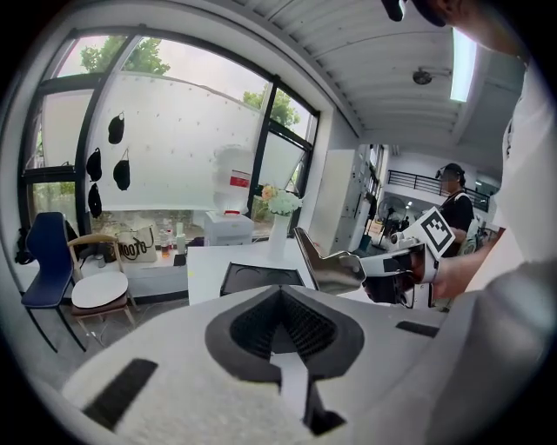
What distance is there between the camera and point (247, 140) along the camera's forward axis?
1.338 meters

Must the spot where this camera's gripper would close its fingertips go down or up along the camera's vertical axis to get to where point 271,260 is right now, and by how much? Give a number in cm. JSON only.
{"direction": "down", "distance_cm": 14.4}

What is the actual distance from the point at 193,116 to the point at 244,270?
1.419 meters

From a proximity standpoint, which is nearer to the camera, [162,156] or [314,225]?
[162,156]

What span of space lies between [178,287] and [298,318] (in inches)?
53.05

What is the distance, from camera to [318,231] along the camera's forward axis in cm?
186.6

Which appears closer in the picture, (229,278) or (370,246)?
(229,278)

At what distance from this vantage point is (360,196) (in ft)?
6.450

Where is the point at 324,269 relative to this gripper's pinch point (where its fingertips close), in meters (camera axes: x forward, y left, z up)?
(0.066, -0.058, -0.017)

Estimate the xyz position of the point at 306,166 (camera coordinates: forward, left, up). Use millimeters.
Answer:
(1988, -459, 879)

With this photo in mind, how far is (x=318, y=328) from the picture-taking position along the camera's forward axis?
61 mm

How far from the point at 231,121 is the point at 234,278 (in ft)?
4.956

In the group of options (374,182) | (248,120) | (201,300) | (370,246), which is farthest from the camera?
(374,182)

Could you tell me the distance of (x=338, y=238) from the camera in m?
1.786

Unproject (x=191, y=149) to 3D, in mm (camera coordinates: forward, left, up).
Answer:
(1011, 815, 670)

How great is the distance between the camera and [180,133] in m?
0.895

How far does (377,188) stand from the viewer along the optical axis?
5591 mm

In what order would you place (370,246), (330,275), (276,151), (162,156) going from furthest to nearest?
(370,246) → (276,151) → (162,156) → (330,275)

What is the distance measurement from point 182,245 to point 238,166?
2.900ft

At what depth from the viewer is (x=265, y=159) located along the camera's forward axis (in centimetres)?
155.7

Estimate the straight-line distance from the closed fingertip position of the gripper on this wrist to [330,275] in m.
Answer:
0.093

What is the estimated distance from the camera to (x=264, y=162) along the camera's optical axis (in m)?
1.558

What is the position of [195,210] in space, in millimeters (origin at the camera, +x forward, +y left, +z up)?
(1287, 896, 113)

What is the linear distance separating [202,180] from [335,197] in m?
1.616

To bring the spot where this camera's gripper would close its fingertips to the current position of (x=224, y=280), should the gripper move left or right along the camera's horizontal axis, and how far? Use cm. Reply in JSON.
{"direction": "left", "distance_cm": 15.6}

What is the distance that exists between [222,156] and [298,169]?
1.567 meters
